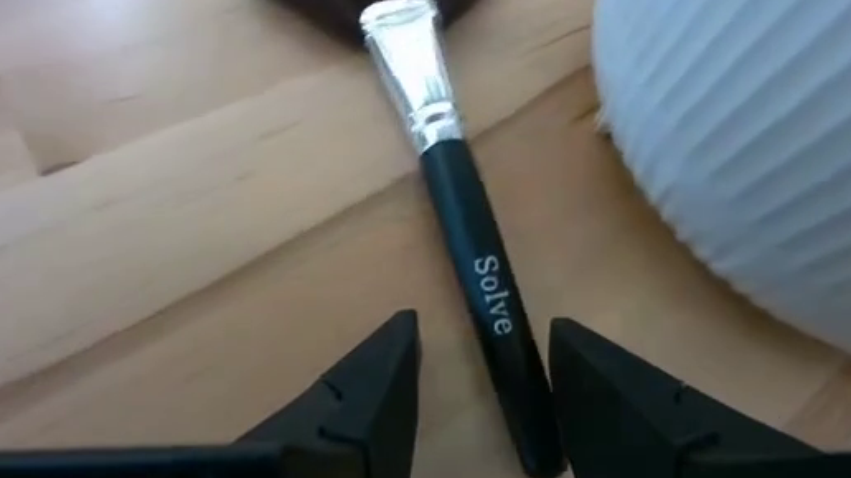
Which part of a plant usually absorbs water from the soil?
The roots
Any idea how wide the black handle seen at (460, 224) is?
about 1.1 cm
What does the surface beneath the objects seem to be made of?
Wood
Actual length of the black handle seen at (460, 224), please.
about 7.3 cm
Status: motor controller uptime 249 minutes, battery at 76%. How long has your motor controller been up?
249 minutes
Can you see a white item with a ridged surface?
Yes, there is a white ridged item at the upper right.
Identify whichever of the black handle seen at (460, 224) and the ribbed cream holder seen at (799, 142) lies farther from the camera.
the black handle
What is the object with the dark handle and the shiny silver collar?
A makeup brush
